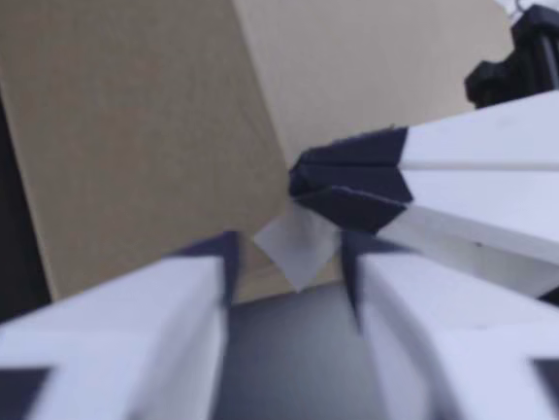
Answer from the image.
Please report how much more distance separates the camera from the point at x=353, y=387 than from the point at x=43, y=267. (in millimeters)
129 mm
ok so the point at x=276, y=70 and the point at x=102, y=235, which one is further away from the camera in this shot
The point at x=102, y=235
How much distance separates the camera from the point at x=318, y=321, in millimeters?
368 mm
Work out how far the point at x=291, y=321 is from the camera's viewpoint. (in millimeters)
349 mm
